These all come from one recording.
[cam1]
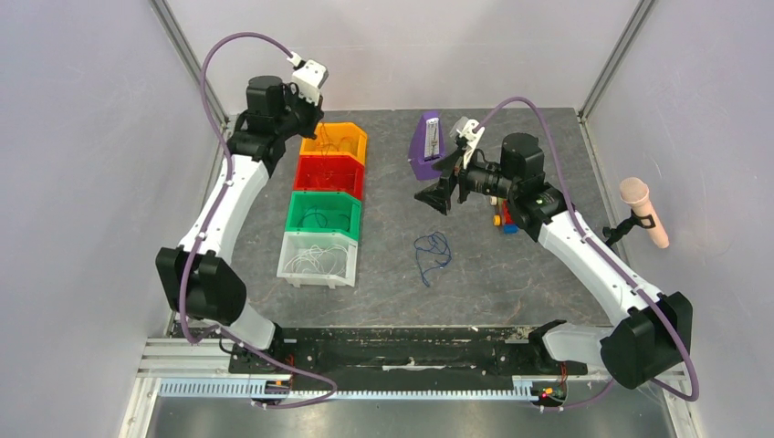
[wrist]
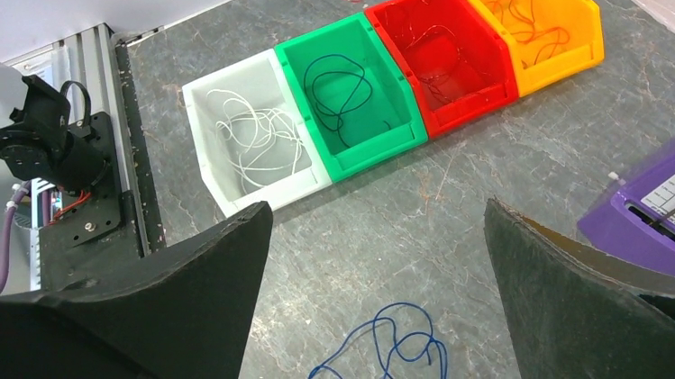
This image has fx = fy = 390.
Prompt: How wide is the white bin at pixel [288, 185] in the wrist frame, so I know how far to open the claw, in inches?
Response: 4.7

